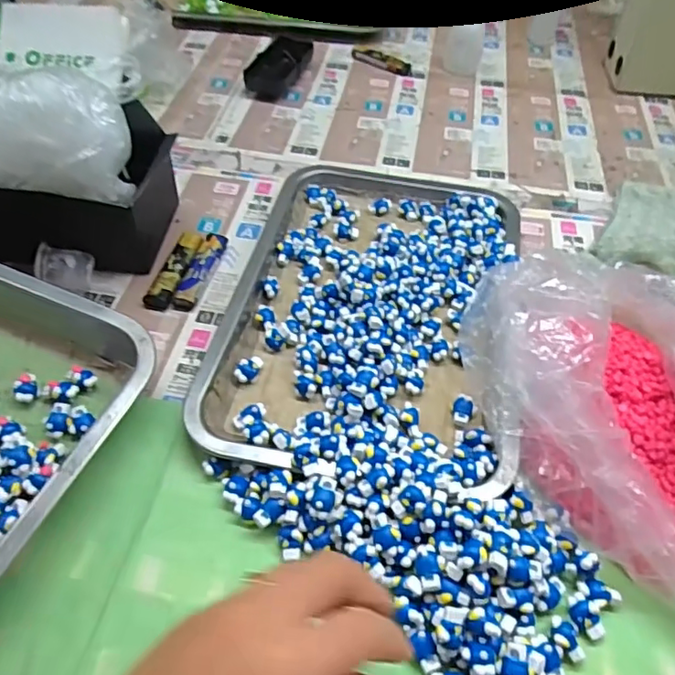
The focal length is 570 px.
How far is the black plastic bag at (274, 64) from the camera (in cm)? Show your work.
Edges: (302, 40), (256, 98)
Actual span ≈ 8.7 cm
Apparent span = √((302 − 256)² + (98 − 40)²) = 74 px
Distance from the camera = focal length × actual span / apparent span = 570 × 8.7 / 74 = 67.0 cm
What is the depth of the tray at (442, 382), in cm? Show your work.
Edges: (184, 427), (514, 427)
Actual span ≈ 25.3 cm
Apparent span = 514 − 184 = 330 px
Distance from the camera = focal length × actual span / apparent span = 570 × 25.3 / 330 = 43.7 cm
